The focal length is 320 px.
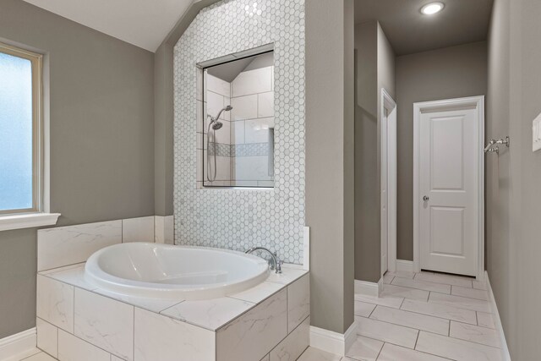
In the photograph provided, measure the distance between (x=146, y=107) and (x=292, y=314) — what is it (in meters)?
2.22

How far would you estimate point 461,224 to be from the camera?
12.3 ft

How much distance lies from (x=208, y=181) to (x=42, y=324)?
5.14 ft

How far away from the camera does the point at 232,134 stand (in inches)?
112

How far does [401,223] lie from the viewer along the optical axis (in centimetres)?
405

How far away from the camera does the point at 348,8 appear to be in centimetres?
216

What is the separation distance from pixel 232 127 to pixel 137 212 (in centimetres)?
116

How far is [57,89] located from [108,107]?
1.29 feet

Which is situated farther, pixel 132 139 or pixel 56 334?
pixel 132 139

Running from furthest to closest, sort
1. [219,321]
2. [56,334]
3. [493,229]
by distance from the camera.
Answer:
1. [493,229]
2. [56,334]
3. [219,321]

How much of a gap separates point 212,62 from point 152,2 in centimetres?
65

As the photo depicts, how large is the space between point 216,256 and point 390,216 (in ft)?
7.77

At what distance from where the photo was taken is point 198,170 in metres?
2.89

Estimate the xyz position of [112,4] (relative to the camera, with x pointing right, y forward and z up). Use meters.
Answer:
(-1.22, 2.45, 1.36)

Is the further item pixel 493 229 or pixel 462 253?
pixel 462 253

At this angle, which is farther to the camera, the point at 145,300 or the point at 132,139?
the point at 132,139

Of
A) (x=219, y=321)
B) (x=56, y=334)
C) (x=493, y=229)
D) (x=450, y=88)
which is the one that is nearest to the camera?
(x=219, y=321)

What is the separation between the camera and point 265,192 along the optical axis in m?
2.44

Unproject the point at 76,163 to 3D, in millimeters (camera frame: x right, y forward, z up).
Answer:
(-1482, 2418, 129)

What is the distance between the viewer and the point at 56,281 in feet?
6.74

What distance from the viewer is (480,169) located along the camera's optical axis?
142 inches

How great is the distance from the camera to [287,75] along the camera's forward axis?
2330mm

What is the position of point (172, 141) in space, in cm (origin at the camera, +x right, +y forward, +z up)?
(-93, 303, 37)
